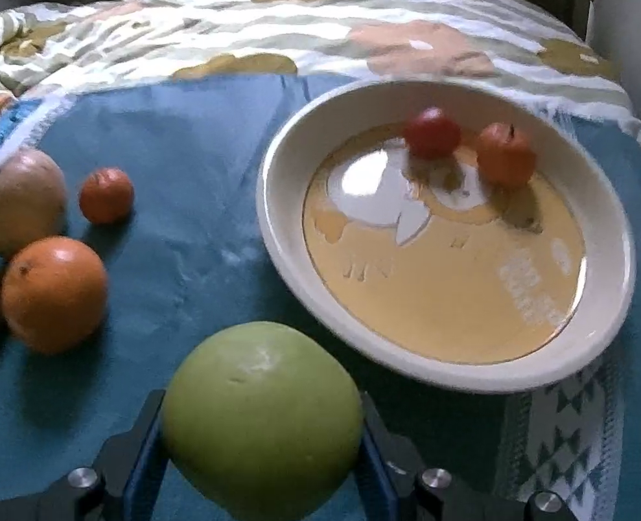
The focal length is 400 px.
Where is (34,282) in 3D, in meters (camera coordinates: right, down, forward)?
(-0.130, 0.008, 0.148)

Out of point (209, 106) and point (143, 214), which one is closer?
point (143, 214)

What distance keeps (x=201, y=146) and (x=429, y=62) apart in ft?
1.859

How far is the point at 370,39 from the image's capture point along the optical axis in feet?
2.295

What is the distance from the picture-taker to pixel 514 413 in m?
0.154

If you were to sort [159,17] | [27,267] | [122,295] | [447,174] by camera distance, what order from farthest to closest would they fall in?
[159,17] → [447,174] → [122,295] → [27,267]

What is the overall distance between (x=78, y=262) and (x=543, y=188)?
10.42 inches

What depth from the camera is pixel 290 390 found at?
3.23 inches

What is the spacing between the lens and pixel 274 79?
30.8cm

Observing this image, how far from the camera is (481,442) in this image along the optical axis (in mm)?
148

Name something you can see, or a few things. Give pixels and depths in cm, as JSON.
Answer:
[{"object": "cream plate", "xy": [288, 247], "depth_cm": 17.4}, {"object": "small red tomato", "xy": [431, 131], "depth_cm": 22.0}, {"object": "big green apple", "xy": [263, 422], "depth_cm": 7.8}, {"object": "small orange fruit", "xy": [506, 154], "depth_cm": 20.2}]

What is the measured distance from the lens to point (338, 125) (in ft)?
0.767

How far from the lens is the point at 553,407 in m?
0.153

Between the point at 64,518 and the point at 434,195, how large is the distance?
0.218m

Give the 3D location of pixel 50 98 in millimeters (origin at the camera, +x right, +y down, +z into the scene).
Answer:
(-298, -199, 353)

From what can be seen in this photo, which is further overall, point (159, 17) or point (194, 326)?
point (159, 17)

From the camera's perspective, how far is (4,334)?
184 mm

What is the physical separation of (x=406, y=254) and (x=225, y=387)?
0.134 meters
